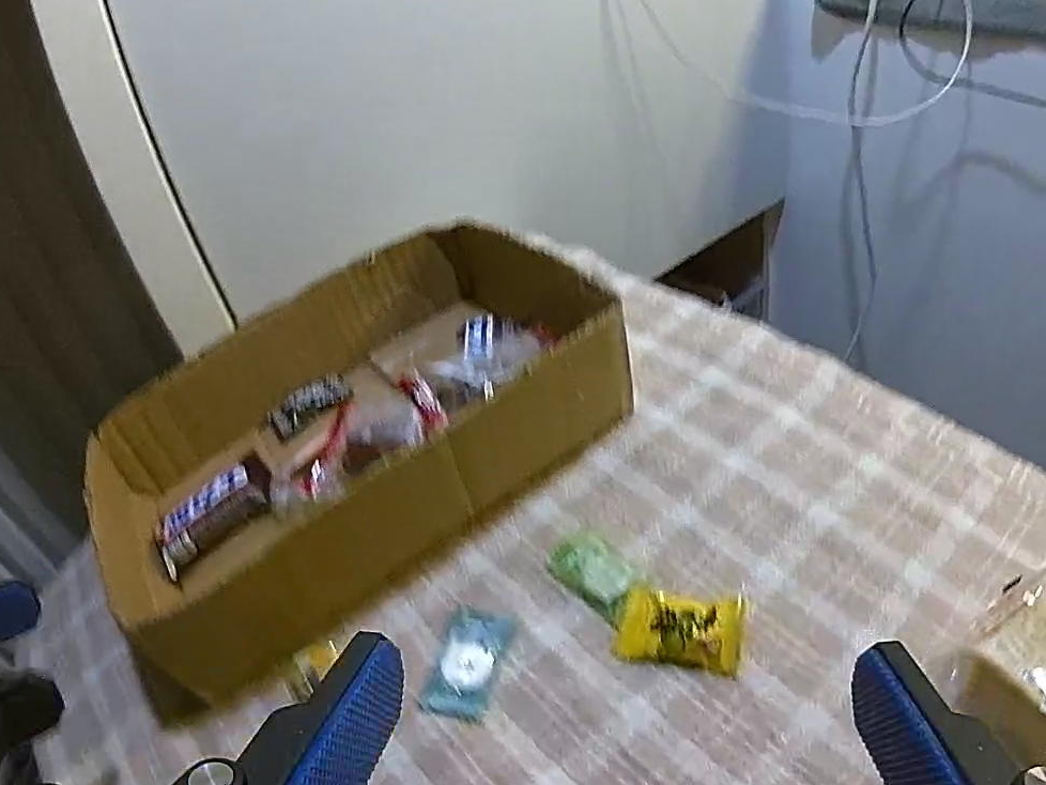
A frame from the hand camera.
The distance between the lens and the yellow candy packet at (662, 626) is 23.9 centimeters.
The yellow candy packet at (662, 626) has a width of 2.5 centimeters.
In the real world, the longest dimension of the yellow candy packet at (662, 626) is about 4.7 centimeters.
